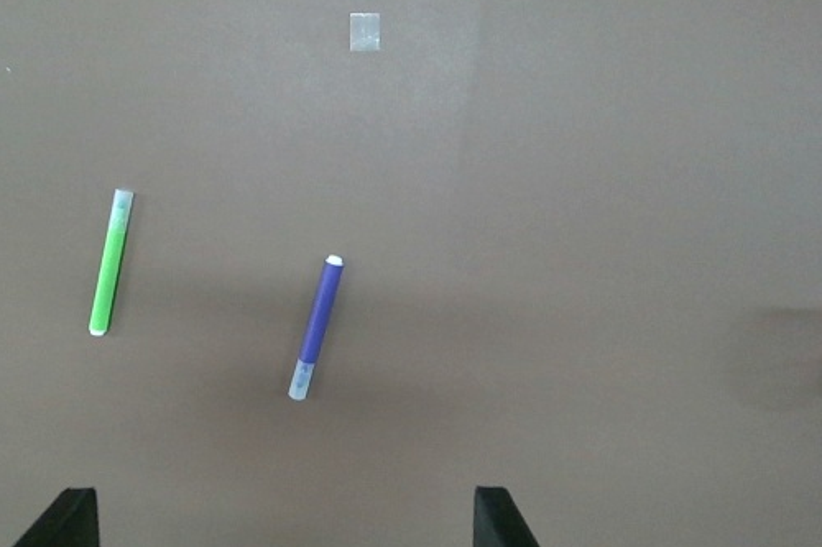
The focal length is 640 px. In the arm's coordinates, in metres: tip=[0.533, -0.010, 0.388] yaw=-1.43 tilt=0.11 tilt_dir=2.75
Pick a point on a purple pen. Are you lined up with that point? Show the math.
Purple pen: at (334, 266)
Where the gripper would land: (341, 248)
Gap right in the image ≈ -0.006 m
Gap up in the image ≈ -0.014 m
Image right, in the arm's axes = (cos(yaw), sin(yaw)) = (cos(-1.43), sin(-1.43)) = (0.140, -0.990)
Image up, in the arm's axes = (-sin(yaw), cos(yaw)) = (0.990, 0.140)
Move = gap right × image right + gap up × image up = -0.006 × (0.140, -0.990) + (-0.014) × (0.990, 0.140) = (-0.015, 0.004) m
Target = tip + move = (0.533, -0.010) + (-0.015, 0.004) = (0.518, -0.006) m
Length of the move = √((-0.015)² + 0.004²) = 0.016 m
Lined up (within 0.02 m)? 0.016 < 0.02, so yes
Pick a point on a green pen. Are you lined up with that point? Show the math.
Green pen: at (122, 197)
Where the gripper would land: (341, 248)
Gap right in the image ≈ -0.187 m
Gap up in the image ≈ 0.048 m
Image right, in the arm's axes = (cos(yaw), sin(yaw)) = (cos(-1.43), sin(-1.43)) = (0.140, -0.990)
Image up, in the arm's axes = (-sin(yaw), cos(yaw)) = (0.990, 0.140)
Move = gap right × image right + gap up × image up = -0.187 × (0.140, -0.990) + 0.048 × (0.990, 0.140) = (0.021, 0.192) m
Target = tip + move = (0.533, -0.010) + (0.021, 0.192) = (0.554, 0.182) m
Length of the move = √(0.021² + 0.192²) = 0.193 m
Lined up (within 0.02 m)? 0.193 ≥ 0.02, so no
